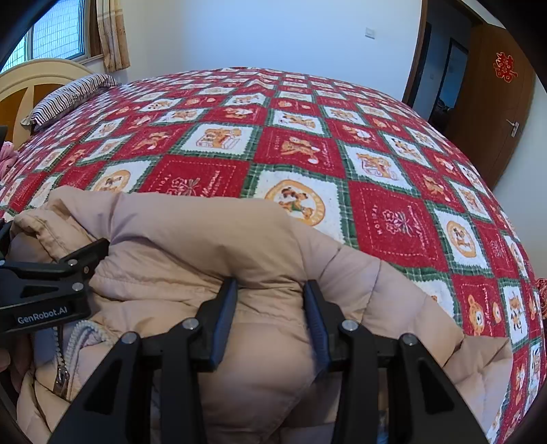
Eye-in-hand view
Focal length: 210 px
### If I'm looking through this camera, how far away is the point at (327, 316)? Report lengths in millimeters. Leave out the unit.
82

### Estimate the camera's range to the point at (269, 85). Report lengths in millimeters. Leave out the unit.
464

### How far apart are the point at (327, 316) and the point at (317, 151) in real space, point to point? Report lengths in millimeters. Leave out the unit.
190

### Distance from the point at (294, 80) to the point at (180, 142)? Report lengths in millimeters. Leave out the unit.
595

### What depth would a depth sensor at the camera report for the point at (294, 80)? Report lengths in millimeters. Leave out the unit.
581

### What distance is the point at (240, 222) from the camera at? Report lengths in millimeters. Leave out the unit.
111

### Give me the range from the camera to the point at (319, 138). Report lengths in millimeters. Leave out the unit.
245

